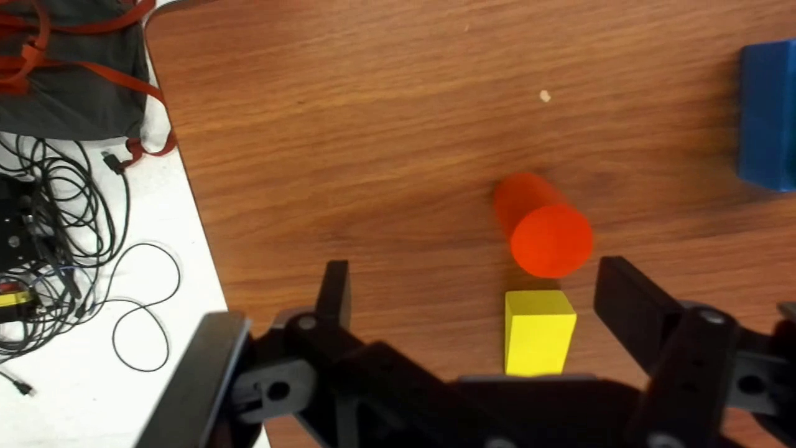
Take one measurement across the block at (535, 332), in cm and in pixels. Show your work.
True size ≈ 3.2 cm
Endpoints: (506, 332), (572, 333)
Apparent size = sqrt((572 - 506)^2 + (333 - 332)^2) = 66 px
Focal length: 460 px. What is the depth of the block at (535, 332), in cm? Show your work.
Distance = focal length * true size / apparent size = 460 * 3.2 / 66 = 22.3 cm
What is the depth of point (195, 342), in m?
0.104
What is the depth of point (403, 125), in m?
0.220
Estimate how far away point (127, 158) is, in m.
1.014
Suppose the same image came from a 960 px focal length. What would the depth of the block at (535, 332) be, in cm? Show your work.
Distance = focal length * true size / apparent size = 960 * 3.2 / 66 = 46.5 cm
